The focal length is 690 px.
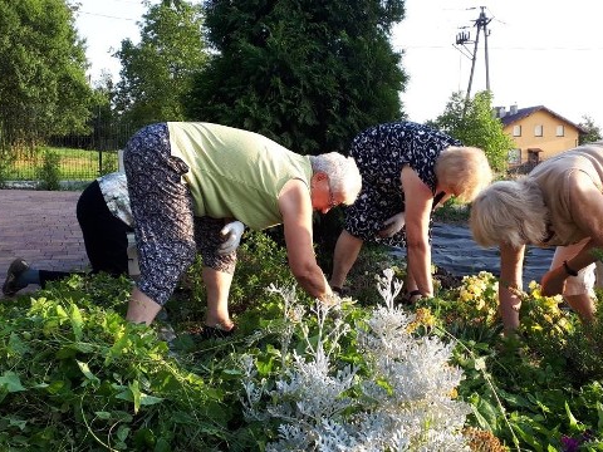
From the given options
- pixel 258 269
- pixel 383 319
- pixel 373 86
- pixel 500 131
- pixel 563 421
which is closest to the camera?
pixel 383 319

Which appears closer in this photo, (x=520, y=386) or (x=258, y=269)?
(x=520, y=386)

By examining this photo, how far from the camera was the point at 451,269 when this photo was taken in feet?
20.8

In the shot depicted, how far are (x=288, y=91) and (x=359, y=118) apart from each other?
0.55 metres

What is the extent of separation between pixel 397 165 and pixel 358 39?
1.55 m

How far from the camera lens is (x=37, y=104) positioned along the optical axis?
2501 centimetres

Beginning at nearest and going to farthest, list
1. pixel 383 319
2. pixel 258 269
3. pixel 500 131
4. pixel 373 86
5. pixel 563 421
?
1. pixel 383 319
2. pixel 563 421
3. pixel 258 269
4. pixel 373 86
5. pixel 500 131

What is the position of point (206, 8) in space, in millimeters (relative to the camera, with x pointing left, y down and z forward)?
(706, -1625, 5150)

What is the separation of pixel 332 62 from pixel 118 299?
238 centimetres

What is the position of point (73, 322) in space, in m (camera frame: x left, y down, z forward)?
(0.68, 0.29, 2.09)

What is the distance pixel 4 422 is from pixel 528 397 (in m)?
1.69

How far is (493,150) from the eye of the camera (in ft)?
72.6

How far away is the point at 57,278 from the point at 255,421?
2529 millimetres

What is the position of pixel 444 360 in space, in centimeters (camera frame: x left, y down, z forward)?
(-32, 30, 152)

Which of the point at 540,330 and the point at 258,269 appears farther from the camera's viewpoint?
the point at 258,269

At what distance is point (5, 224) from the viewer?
25.0 ft

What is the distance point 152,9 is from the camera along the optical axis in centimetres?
3190

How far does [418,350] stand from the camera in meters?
1.57

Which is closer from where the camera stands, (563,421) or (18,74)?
(563,421)

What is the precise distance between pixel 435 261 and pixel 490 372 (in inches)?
162

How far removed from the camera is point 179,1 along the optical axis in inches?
241

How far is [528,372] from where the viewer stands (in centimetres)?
258

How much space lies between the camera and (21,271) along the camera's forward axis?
13.3 ft
